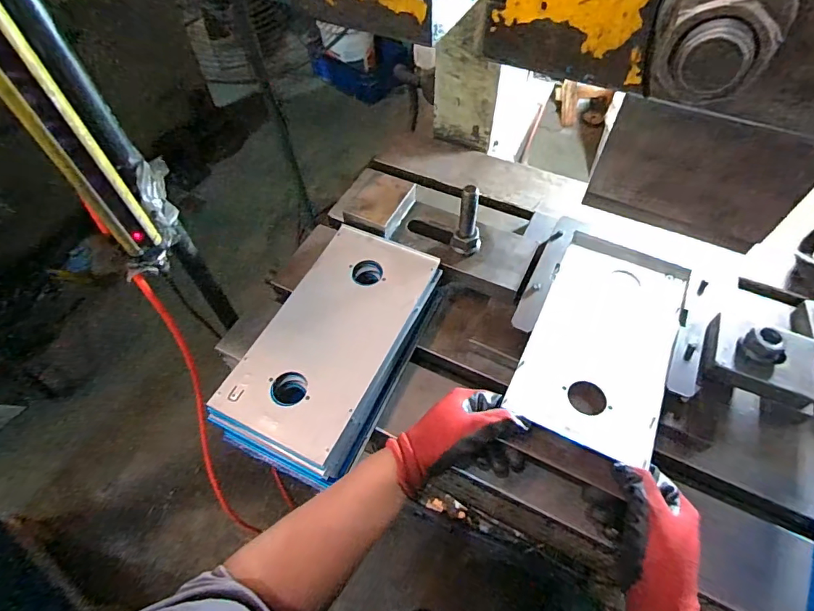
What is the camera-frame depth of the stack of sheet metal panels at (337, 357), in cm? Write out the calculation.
Opposite edges: (417, 250), (259, 459)
Physical size across the view ≈ 31.3 cm
Apparent size = sqrt((417 - 259)^2 + (459 - 250)^2) = 262 px
Focal length ≈ 450 px
Depth = focal length * physical size / apparent size = 450 * 31.3 / 262 = 53.8 cm
